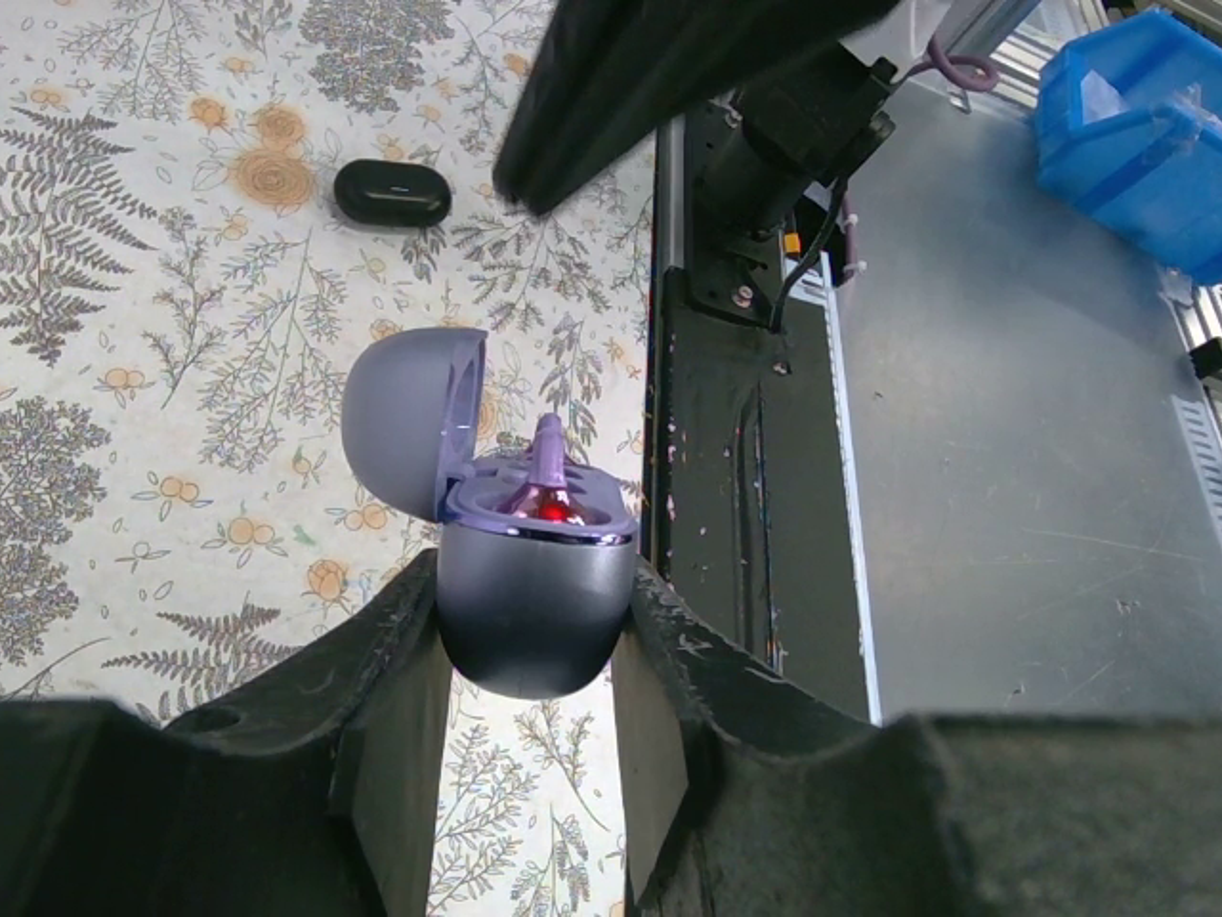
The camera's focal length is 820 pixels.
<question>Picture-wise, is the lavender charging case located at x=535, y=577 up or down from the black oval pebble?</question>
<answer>down</answer>
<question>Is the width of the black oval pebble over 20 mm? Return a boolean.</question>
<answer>true</answer>
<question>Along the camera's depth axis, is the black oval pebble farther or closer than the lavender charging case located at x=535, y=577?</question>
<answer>farther</answer>
